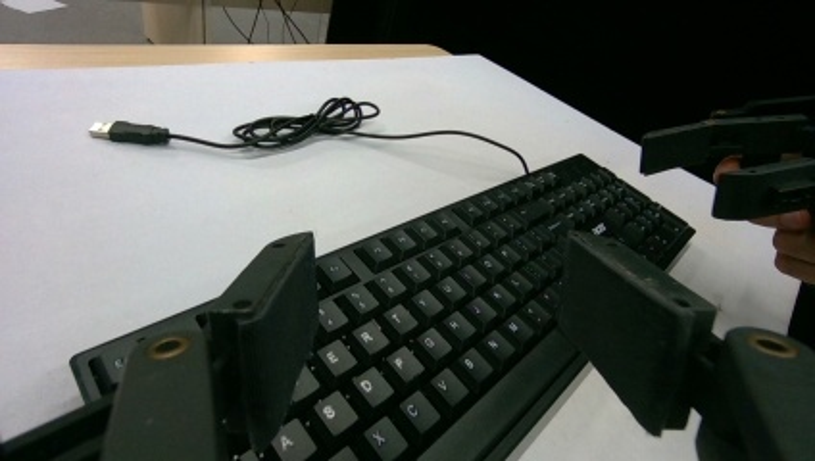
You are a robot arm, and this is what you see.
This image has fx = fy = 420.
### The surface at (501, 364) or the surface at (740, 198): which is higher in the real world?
the surface at (740, 198)

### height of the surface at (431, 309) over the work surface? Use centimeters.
roughly 2.2 cm

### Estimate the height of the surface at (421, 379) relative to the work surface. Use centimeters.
roughly 1.7 cm

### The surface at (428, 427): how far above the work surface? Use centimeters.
roughly 2.0 cm

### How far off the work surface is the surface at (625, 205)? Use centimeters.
roughly 1.9 cm

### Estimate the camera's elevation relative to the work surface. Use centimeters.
roughly 17.5 cm

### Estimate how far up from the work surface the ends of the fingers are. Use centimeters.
roughly 10.2 cm

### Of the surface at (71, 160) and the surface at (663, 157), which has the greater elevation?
the surface at (663, 157)

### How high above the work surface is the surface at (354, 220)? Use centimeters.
roughly 0.0 cm

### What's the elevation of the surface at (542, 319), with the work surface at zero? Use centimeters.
roughly 2.1 cm

